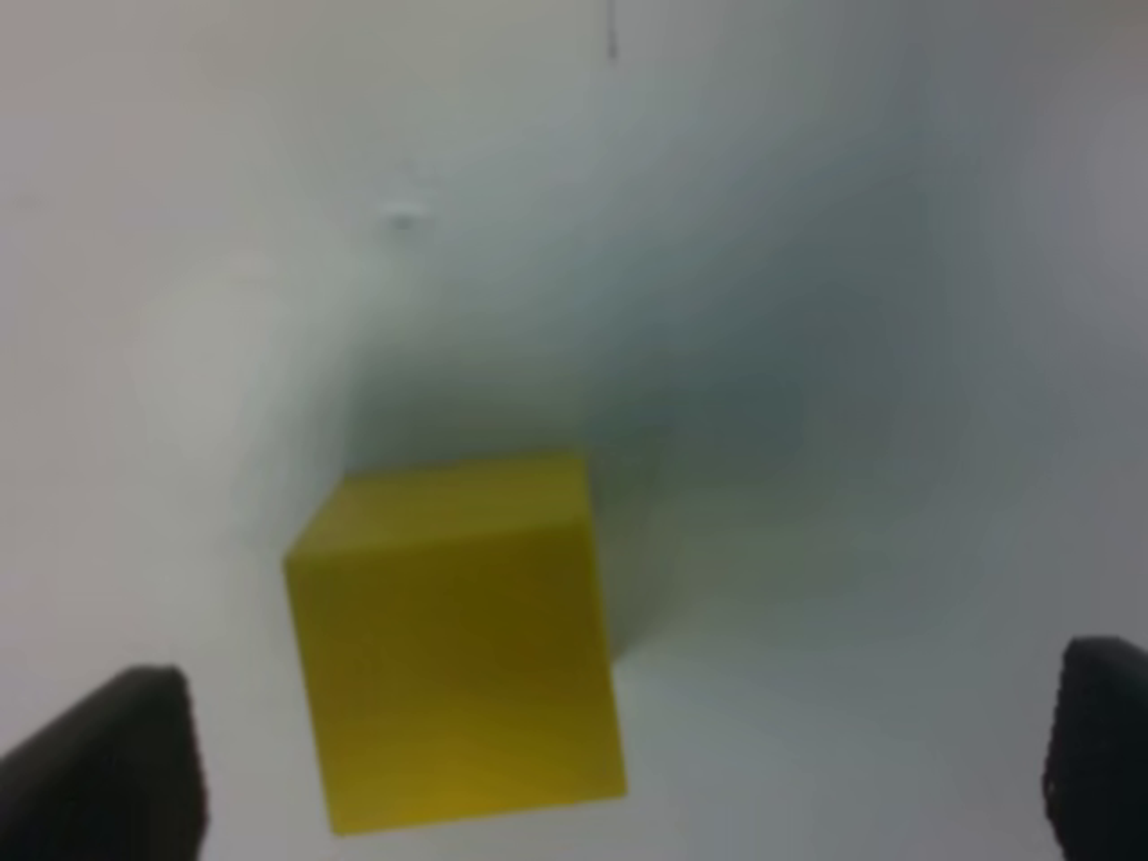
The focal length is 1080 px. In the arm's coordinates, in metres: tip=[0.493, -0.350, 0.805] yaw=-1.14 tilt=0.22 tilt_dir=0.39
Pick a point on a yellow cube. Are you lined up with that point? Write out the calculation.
Yellow cube: pixel (456, 637)
Going straight down, the gripper lands at: (603, 640)
Offset right in the picture ≈ -0.019 m
Offset up in the picture ≈ 0.000 m
Picture right, in the arm's axes = (cos(yaw), sin(yaw)) = (cos(-1.14), sin(-1.14)) = (0.418, -0.909)
Picture up, in the arm's axes = (-sin(yaw), cos(yaw)) = (0.909, 0.418)
Move = offset right × picture right + offset up × picture up = -0.019 × (0.418, -0.909) + 0.000 × (0.909, 0.418) = (-0.008, 0.017) m
Goal = tip + move = (0.493, -0.350) + (-0.008, 0.017) = (0.485, -0.333) m
Length of the move = √((-0.008)² + 0.017²) = 0.019 m
Lined up (within 0.02 m)? 0.019 < 0.02, so yes
